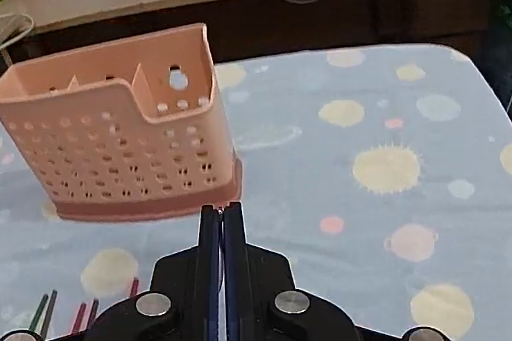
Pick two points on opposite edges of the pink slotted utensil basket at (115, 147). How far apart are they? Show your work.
Physical size ≈ 16.3 cm
Edge pixels: (91, 45), (135, 220)
Size in the image = √((135 - 91)² + (220 - 45)²) = 180 px
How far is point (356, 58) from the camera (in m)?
0.52
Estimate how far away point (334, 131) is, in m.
0.42
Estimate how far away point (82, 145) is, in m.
0.34
